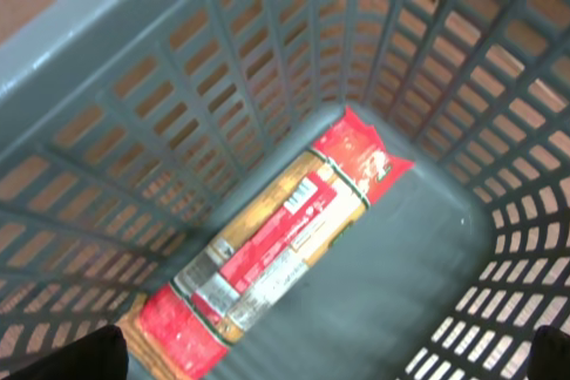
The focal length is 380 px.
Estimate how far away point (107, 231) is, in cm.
26.1
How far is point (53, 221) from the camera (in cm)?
21.3
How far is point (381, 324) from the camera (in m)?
0.37
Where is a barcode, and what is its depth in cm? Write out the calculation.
Pixel: (305, 189)
Endpoints: (290, 210), (311, 182)
Size in the image = sqrt((311 - 290)**2 + (210 - 182)**2) = 35 px
True size ~ 3.2 cm
Depth = focal length * true size / size in the image = 380 * 3.2 / 35 = 34.7 cm
